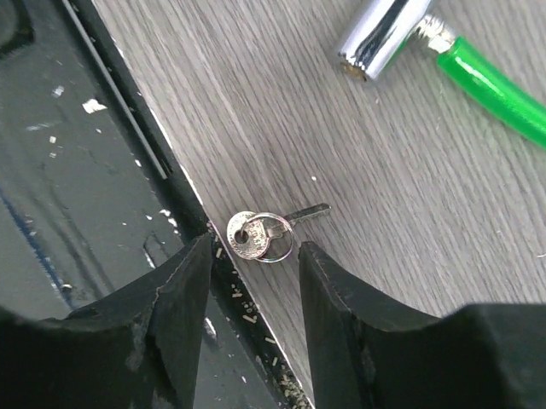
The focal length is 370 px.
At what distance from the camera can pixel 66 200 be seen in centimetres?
15.3

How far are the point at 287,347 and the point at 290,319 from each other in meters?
0.013

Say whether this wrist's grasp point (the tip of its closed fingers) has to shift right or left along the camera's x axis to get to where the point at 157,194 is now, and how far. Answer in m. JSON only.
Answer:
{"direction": "left", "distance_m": 0.040}

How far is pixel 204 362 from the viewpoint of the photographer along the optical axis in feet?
0.544

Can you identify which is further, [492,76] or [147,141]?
[147,141]

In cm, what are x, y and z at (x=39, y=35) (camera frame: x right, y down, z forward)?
(-9.2, -6.7, 14.1)

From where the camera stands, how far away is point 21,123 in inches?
5.78

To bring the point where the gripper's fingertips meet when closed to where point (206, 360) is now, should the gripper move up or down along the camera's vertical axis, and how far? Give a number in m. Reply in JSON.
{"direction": "down", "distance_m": 0.054}

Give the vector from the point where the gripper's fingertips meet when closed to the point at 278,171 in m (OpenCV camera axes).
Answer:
(0.011, -0.031, 0.004)

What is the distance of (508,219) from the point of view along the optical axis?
15.5 centimetres

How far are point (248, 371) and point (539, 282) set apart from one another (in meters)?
0.132

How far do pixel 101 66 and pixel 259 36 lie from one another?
0.214 ft

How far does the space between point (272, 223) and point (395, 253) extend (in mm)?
54

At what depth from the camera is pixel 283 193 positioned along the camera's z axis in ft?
0.506

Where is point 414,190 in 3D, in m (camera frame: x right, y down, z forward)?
(0.058, -0.006, 0.154)

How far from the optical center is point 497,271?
0.159 meters

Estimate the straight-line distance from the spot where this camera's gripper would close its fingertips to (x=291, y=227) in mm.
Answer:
20

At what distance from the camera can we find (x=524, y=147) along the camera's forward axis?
15.1 centimetres

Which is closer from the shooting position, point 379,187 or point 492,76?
point 492,76

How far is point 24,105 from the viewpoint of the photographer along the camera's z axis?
0.146 meters

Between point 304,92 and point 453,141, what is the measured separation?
0.063m

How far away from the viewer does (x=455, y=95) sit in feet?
0.484

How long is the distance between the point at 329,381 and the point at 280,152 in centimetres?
9.4

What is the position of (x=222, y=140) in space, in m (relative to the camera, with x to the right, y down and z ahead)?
(-0.021, -0.026, 0.151)
